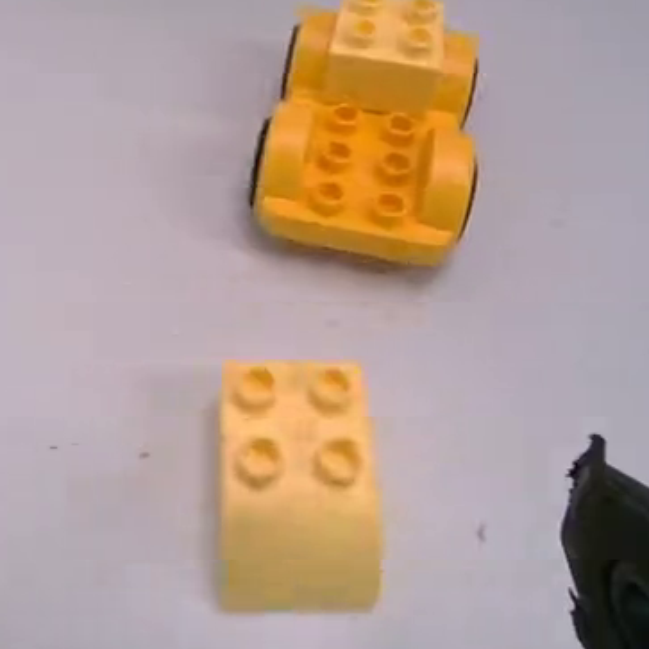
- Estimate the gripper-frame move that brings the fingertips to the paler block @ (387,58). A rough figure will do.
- 5 cm to the right / 3 cm up / 13 cm forward
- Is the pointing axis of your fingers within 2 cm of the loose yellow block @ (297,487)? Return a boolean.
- false
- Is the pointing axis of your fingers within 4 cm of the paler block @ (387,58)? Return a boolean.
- false
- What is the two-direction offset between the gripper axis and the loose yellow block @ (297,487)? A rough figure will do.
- 2 cm to the right / 4 cm down
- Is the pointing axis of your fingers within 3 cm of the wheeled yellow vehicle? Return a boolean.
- false
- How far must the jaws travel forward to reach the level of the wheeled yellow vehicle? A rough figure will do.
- 13 cm
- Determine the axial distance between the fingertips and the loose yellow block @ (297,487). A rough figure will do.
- 4 cm
